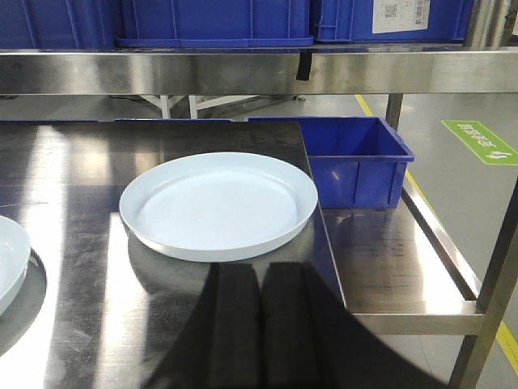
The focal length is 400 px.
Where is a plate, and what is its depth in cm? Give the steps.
Location: (213, 207)
Opposite edges: (120, 207), (315, 207)
Apparent size = 315 - 120 = 195 px
True size ≈ 17.8 cm
Depth = focal length · true size / apparent size = 400 · 17.8 / 195 = 36.5 cm
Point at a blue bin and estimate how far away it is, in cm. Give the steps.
Location: (155, 23)
Opposite edges: (124, 23), (308, 23)
Apparent size = 308 - 124 = 184 px
True size ≈ 34.3 cm
Depth = focal length · true size / apparent size = 400 · 34.3 / 184 = 74.6 cm
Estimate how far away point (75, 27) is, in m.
0.65
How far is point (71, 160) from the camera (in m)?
0.51
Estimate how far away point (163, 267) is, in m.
0.32
